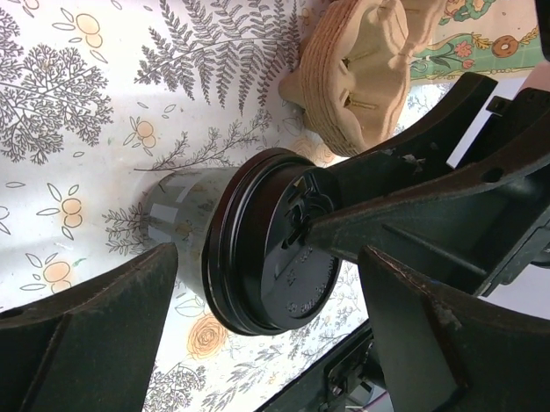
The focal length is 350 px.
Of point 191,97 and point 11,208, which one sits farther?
point 191,97

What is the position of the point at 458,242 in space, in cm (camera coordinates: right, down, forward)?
(8.5, 1.7, 15.9)

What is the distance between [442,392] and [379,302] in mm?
44

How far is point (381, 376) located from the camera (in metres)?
0.459

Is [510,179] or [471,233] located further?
[471,233]

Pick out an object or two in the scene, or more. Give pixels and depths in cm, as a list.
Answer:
- tan pulp holder (357, 72): 30.4 cm
- lid (269, 278): 14.7 cm
- cup (177, 208): 18.7 cm

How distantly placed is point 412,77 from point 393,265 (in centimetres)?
33.9

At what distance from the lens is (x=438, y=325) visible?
79 millimetres

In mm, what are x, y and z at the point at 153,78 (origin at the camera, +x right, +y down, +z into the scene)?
(-74, -77, 207)

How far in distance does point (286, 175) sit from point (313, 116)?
107mm

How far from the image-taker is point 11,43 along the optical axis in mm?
157

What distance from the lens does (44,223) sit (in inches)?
6.97

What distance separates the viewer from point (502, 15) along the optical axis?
1.037 ft

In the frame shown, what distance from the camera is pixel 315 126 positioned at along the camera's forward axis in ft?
0.838

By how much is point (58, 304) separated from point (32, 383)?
23 millimetres

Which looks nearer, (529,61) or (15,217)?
(15,217)

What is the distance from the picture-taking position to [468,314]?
0.248 feet

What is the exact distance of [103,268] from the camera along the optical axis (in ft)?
0.667
